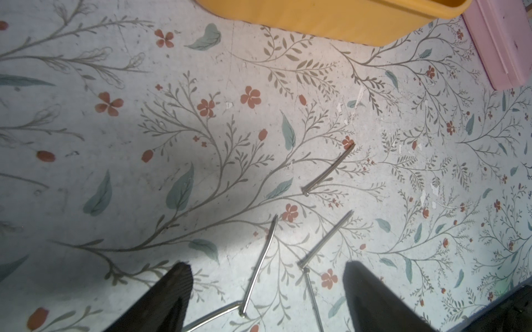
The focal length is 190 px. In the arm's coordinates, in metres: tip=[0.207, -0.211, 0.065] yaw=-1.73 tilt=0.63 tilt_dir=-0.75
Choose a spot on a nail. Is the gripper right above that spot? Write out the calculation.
Nail: at (274, 223)
Where the gripper would land: (240, 239)
Gap right in the image ≈ 0.028 m
Gap up in the image ≈ 0.009 m
Image right, in the arm's axes = (cos(yaw), sin(yaw)) = (cos(-1.73), sin(-1.73)) = (-0.159, -0.987)
Image up, in the arm's axes = (-sin(yaw), cos(yaw)) = (0.987, -0.159)
Move = gap right × image right + gap up × image up = 0.028 × (-0.159, -0.987) + 0.009 × (0.987, -0.159) = (0.004, -0.029) m
Target = tip + move = (0.207, -0.211) + (0.004, -0.029) = (0.211, -0.240) m
Length of the move = √(0.004² + (-0.029)²) = 0.029 m
Lined up (within 0.02 m)? 0.029 ≥ 0.02, so no
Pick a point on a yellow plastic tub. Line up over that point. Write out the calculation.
Yellow plastic tub: at (370, 22)
Where the gripper would land: (240, 239)
Gap right in the image ≈ 0.095 m
Gap up in the image ≈ 0.159 m
Image right, in the arm's axes = (cos(yaw), sin(yaw)) = (cos(-1.73), sin(-1.73)) = (-0.159, -0.987)
Image up, in the arm's axes = (-sin(yaw), cos(yaw)) = (0.987, -0.159)
Move = gap right × image right + gap up × image up = 0.095 × (-0.159, -0.987) + 0.159 × (0.987, -0.159) = (0.142, -0.119) m
Target = tip + move = (0.207, -0.211) + (0.142, -0.119) = (0.349, -0.330) m
Length of the move = √(0.142² + (-0.119)²) = 0.185 m
Already lined up (within 0.02 m)? 0.185 ≥ 0.02, so no
